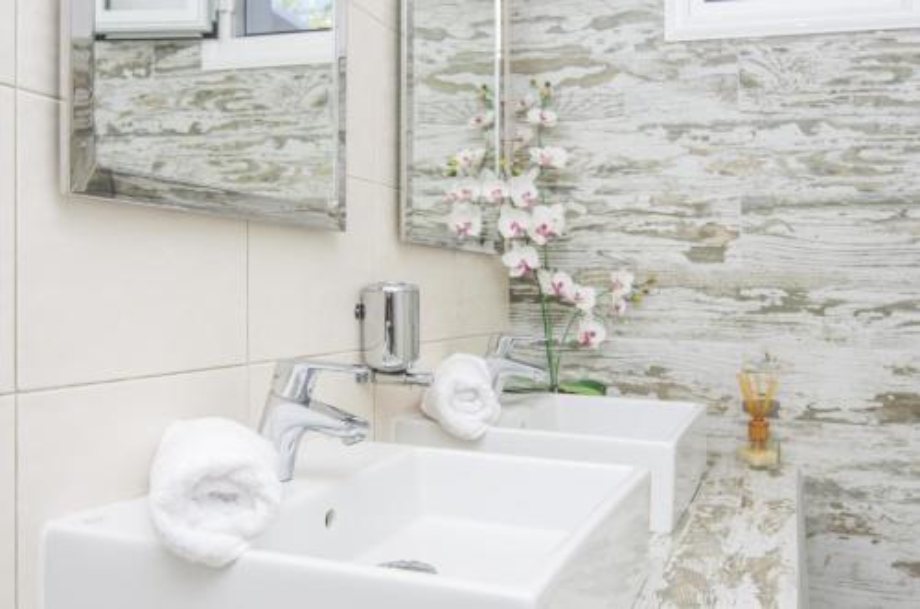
the rolled white towel seen at (212, 490)/the chrome soap dispenser farther from lens	chrome soap dispenser
the rolled white towel seen at (212, 490) breadth (meters)	0.12
object length the chrome soap dispenser (meters)	0.11
dist the white ceramic sink seen at (595, 438) to the rolled white towel seen at (212, 490) (meters)	0.61
